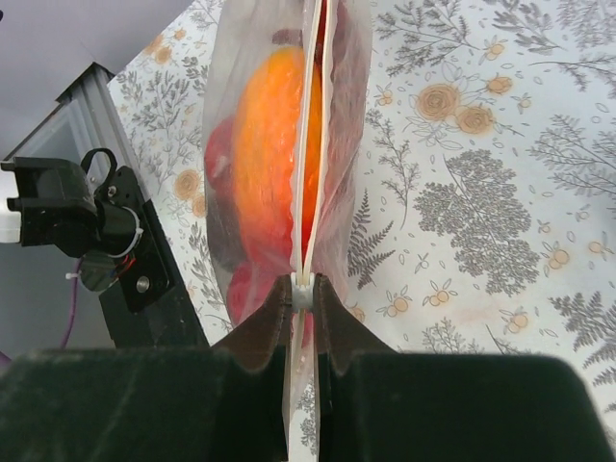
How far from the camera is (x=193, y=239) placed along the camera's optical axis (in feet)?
1.47

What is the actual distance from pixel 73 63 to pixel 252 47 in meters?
0.56

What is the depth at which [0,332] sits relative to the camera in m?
0.55

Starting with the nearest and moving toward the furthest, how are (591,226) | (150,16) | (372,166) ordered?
(591,226) → (372,166) → (150,16)

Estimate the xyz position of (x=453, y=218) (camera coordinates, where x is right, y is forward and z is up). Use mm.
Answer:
(129, 335, 14)

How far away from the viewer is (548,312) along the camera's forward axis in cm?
29.2

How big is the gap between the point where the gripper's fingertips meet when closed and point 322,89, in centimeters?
8.0

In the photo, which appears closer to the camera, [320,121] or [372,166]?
[320,121]

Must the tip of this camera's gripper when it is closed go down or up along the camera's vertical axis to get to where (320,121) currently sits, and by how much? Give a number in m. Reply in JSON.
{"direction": "up", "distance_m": 0.066}

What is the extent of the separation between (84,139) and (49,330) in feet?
0.94

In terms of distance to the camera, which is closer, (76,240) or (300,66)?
(300,66)

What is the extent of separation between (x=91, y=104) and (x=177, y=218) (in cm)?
28.9

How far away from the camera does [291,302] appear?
0.376ft

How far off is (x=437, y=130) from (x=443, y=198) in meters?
0.07

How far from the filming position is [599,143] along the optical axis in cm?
30.4

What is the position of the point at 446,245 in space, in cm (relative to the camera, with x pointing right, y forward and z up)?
(12.1, 33.3, -0.9)

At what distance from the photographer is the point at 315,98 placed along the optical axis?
0.510ft

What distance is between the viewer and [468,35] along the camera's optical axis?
368mm

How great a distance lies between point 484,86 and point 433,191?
111 millimetres

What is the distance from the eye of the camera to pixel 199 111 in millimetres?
490

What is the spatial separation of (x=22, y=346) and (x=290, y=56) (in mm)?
586

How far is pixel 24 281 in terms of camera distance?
21.98 inches

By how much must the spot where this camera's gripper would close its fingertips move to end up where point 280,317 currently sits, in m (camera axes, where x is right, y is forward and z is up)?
(-0.006, -0.050, -0.002)

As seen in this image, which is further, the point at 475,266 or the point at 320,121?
the point at 475,266

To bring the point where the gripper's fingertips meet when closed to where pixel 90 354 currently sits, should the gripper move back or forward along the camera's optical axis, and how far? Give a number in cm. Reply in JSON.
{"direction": "back", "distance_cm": 11.5}

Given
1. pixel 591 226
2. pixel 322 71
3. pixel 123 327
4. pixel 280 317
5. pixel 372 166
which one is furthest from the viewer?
pixel 123 327

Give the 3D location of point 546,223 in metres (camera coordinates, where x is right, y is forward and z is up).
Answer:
(0.194, 0.306, 0.009)
